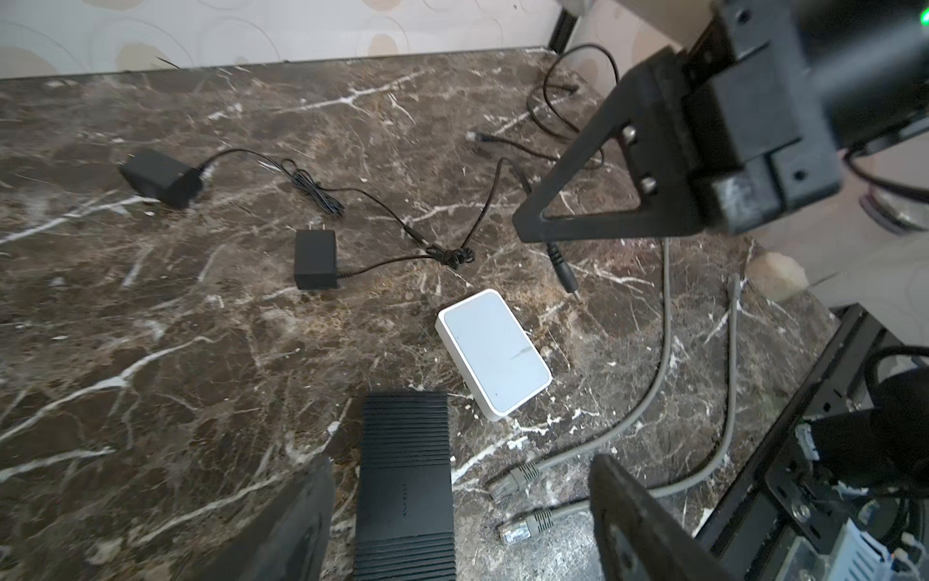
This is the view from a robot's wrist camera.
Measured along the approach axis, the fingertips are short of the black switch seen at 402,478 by 3.5 inches.
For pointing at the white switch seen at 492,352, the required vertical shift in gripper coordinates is down.
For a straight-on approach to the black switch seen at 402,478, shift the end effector 1.5 inches left and 5.0 inches down.
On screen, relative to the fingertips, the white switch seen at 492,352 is higher.
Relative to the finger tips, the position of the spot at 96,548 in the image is lower.
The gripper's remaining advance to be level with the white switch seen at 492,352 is 7.1 inches.
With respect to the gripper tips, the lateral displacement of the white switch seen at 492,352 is 1.3 inches right.
